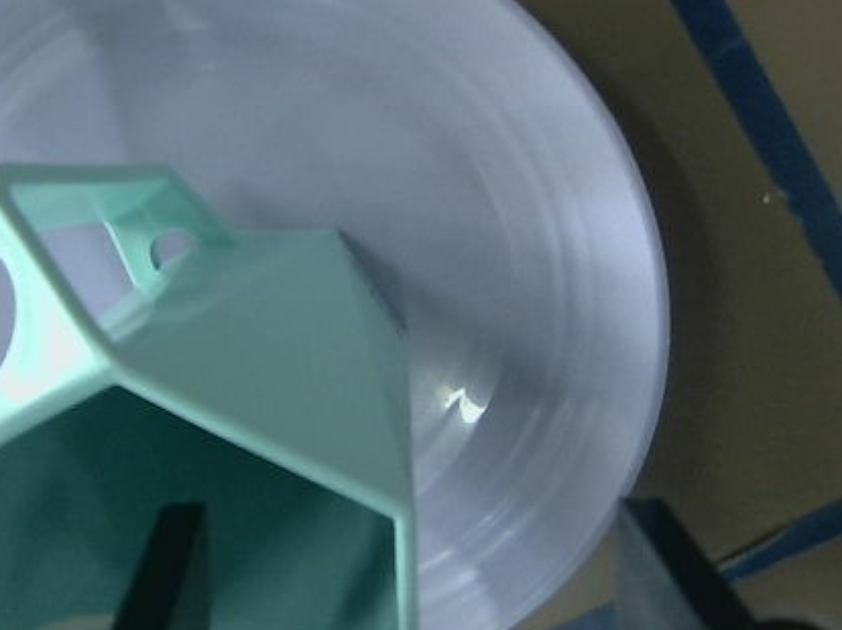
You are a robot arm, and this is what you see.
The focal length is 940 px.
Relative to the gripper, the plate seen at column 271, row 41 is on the left.
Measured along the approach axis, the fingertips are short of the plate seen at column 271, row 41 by 58 mm.
